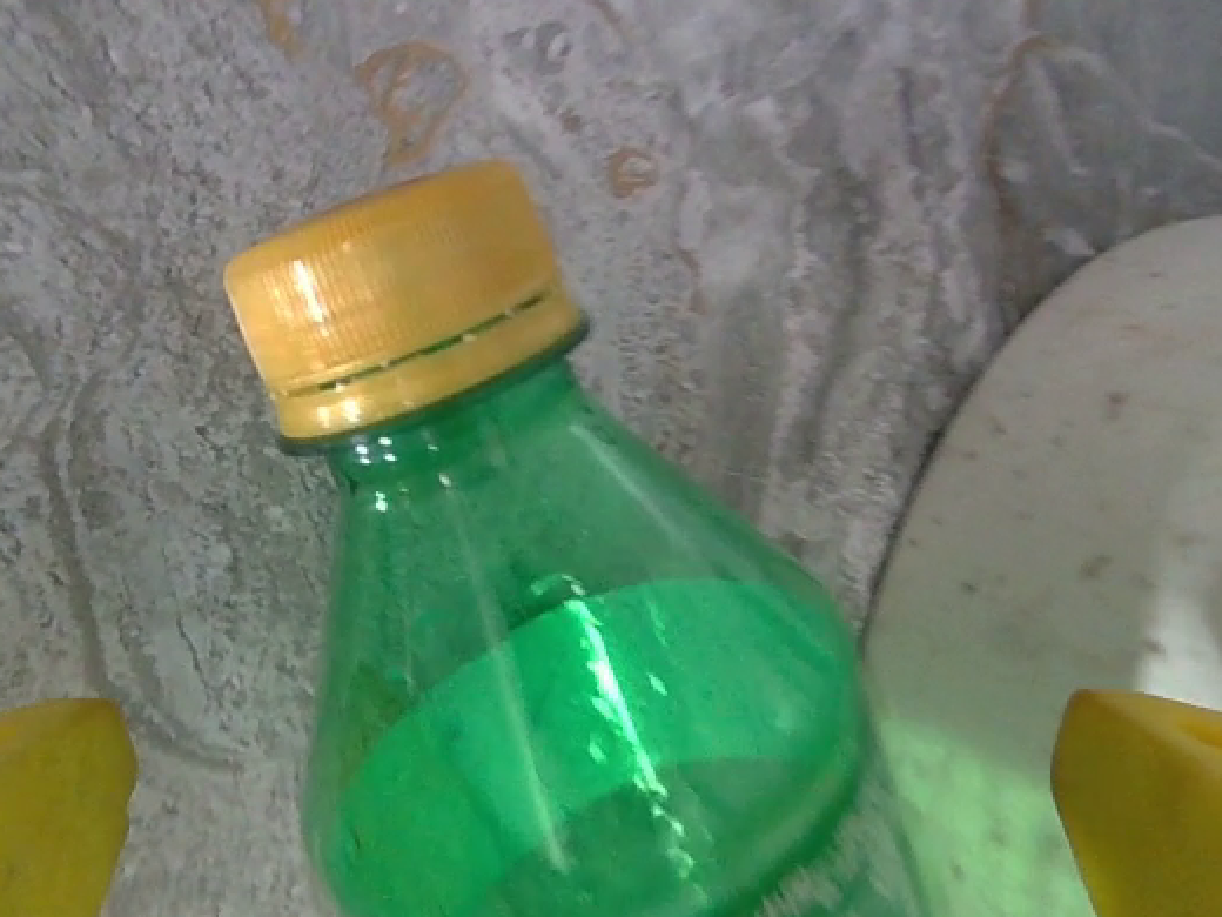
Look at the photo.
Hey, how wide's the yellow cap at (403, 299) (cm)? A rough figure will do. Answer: 2
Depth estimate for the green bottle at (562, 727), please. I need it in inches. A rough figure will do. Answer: 3
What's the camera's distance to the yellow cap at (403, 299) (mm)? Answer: 76
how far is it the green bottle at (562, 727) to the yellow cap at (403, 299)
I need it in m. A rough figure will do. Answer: 0.04
